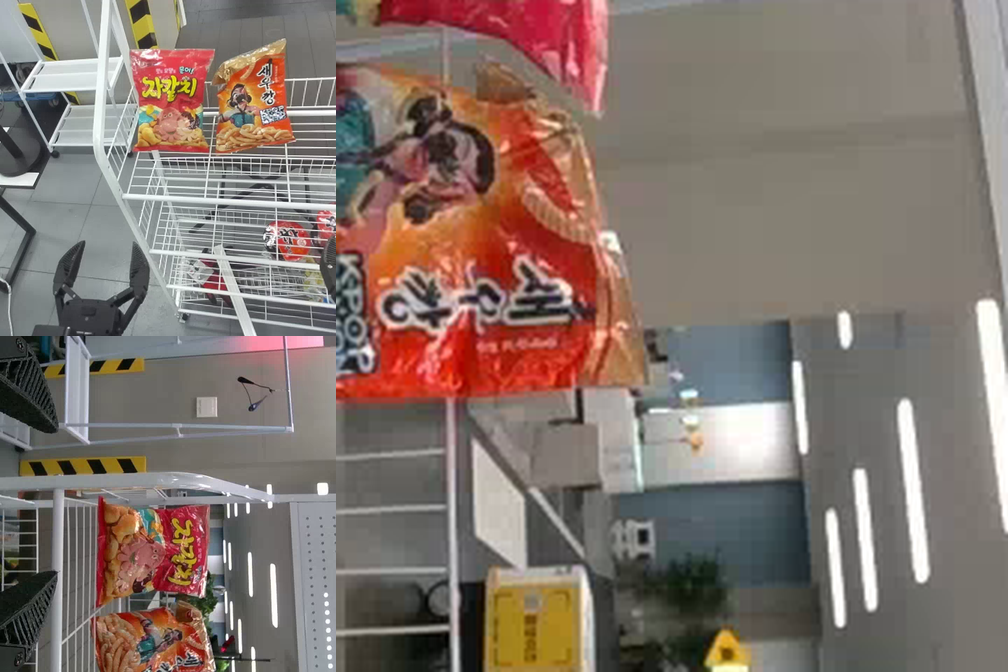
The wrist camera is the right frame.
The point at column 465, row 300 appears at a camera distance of 0.49 m.
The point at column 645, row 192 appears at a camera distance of 1.78 m.
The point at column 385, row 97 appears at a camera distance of 0.47 m.
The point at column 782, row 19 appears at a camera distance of 1.73 m.
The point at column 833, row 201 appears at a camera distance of 1.88 m.
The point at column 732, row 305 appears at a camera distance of 2.25 m.
